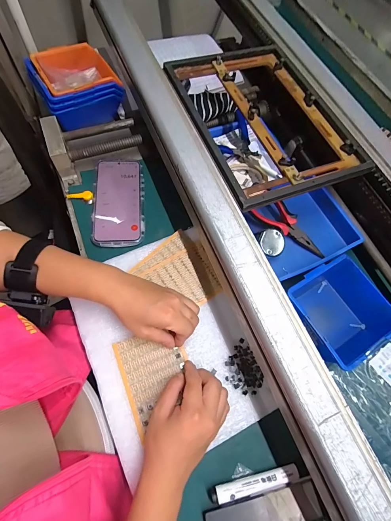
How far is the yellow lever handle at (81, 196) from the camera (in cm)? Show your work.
Edges: (66, 198), (93, 193)
True size across the line of sight ≈ 4.4 cm
Size in pixels = √((93 − 66)² + (198 − 193)²) = 27 px
Focal length ≈ 280 px
Distance = focal length × true size / size in pixels = 280 × 4.4 / 27 = 45.6 cm
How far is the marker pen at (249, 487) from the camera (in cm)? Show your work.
Edges: (210, 497), (299, 473)
True size across the line of sight ≈ 10.4 cm
Size in pixels = √((299 − 210)² + (497 − 473)²) = 92 px
Distance = focal length × true size / size in pixels = 280 × 10.4 / 92 = 31.7 cm
